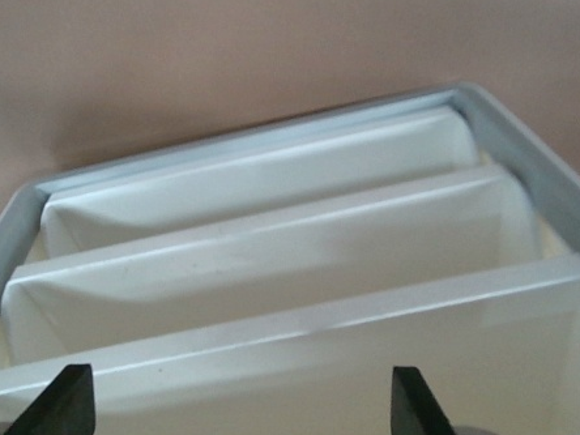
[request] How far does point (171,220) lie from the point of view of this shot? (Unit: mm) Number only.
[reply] 315
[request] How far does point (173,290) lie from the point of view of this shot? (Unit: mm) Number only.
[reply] 257
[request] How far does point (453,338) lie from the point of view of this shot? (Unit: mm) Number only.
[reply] 195
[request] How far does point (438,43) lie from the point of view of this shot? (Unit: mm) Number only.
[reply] 288
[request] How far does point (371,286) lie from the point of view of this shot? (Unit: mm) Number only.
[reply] 262
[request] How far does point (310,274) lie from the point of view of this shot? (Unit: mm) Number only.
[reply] 258
